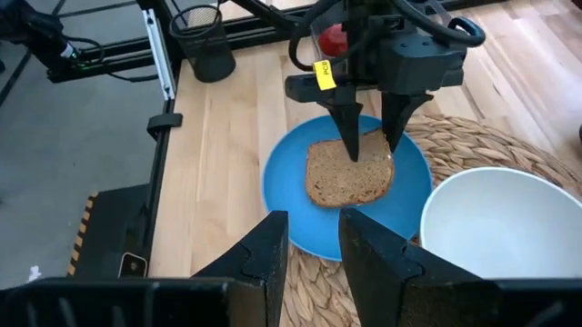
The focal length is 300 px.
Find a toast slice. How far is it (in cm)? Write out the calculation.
Pixel: (344, 182)
Opposite edges: (305, 181), (392, 161)
Apparent size = √((392 - 305)² + (181 - 161)²) = 89 px
Actual size ≈ 10.7 cm
Depth = focal length × actual size / apparent size = 300 × 10.7 / 89 = 36.1 cm
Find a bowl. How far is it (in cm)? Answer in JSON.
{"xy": [502, 218], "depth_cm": 30.6}
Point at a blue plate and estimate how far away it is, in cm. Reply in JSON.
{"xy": [395, 210], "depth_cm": 34.4}
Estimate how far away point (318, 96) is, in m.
0.28
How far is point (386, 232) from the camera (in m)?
0.08
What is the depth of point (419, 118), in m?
0.42
